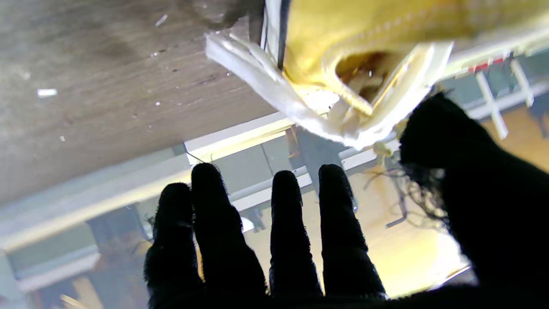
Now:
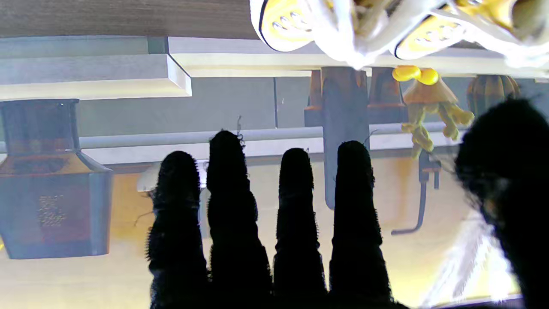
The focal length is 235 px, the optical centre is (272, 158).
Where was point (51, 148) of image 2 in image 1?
[127, 239]
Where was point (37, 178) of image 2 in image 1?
[123, 263]
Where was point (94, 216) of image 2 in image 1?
hidden
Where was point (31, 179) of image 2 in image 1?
[119, 265]
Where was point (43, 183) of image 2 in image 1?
[127, 265]
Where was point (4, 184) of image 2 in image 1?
[103, 274]
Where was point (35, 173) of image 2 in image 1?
[121, 260]
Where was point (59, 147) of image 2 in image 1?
[133, 238]
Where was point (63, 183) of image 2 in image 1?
[141, 261]
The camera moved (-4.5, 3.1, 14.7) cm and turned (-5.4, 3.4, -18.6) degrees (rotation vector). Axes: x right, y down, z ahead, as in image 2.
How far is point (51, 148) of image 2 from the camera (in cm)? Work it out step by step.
Match in image 1: (127, 239)
Lens distortion: small
Corrected for the turn = (127, 239) rotated by (5.4, -3.4, 18.6) degrees = (95, 165)
Disparity in x = 95 − 51 = 44 px
Pixels from centre = 95 − 272 = -177 px
Depth = (focal length × move right − pixels from centre × move ahead) / disparity = (235 × (-4.5) − (-177) × 14.7) / 44 = (-1057.5 − (-2601.9)) / 44 = 1544.4 / 44 = 35.1 cm
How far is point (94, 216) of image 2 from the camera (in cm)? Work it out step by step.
Match in image 1: hidden, so can't triangulate
Estimated depth ≈ 37.1 cm
